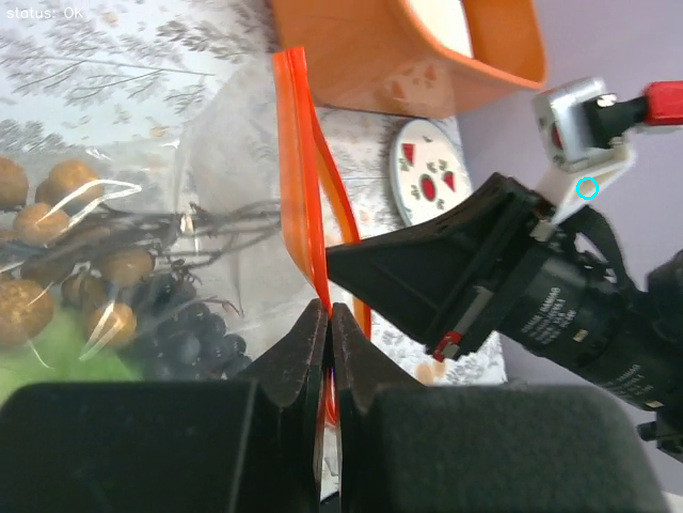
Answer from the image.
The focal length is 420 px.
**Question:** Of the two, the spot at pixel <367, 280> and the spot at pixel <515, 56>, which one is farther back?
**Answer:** The spot at pixel <515, 56> is the farther one.

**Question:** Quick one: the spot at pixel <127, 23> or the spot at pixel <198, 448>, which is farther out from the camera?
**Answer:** The spot at pixel <127, 23>, I'd say.

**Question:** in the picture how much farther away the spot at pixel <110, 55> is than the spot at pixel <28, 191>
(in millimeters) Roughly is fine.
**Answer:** The spot at pixel <110, 55> is 61 millimetres farther back.

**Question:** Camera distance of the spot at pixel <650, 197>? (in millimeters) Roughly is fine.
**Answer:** 586 millimetres or so.

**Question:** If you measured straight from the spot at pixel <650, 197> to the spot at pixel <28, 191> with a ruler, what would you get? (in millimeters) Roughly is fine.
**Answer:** Best guess: 723 millimetres.

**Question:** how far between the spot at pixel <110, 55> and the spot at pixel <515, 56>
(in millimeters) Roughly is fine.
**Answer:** Roughly 537 millimetres in a straight line.

